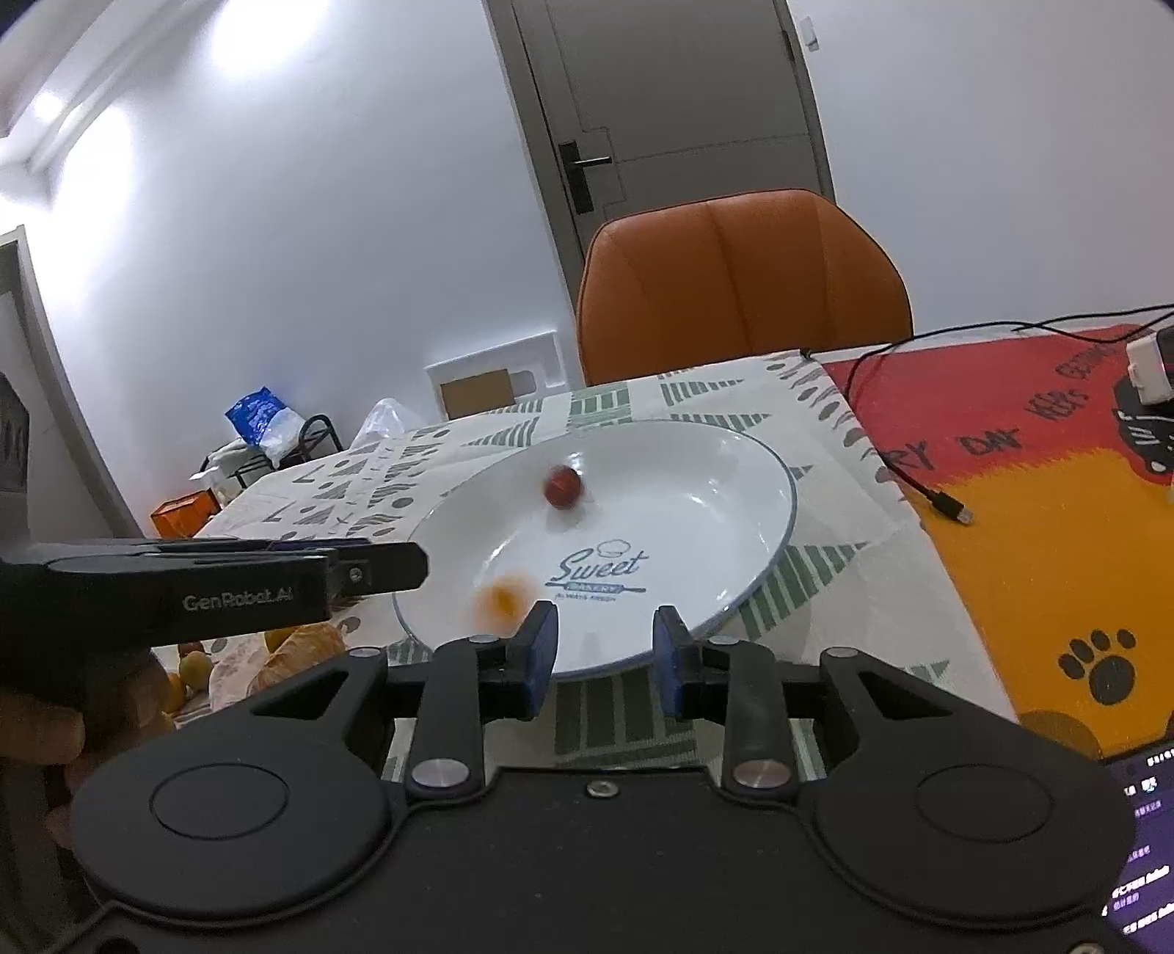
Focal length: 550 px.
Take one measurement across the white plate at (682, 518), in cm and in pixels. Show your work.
Real span: about 19.4 cm
Edges: (400, 620), (793, 479)
Span in pixels = sqrt((793 - 400)^2 + (620 - 479)^2) = 418 px
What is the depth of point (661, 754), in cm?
18.6
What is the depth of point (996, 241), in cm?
72.3
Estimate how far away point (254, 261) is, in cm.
157.6
